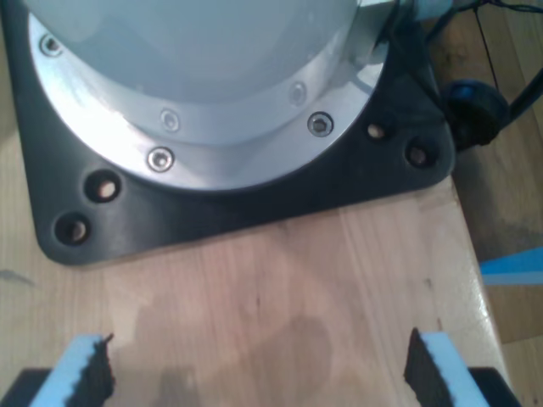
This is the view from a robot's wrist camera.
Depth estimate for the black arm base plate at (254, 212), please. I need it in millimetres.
167
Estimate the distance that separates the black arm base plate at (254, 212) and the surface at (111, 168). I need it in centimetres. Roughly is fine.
5
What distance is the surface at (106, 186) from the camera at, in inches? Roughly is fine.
7
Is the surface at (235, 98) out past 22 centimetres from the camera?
no
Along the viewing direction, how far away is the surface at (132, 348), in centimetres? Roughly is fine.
18
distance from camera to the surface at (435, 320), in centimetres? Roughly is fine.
18
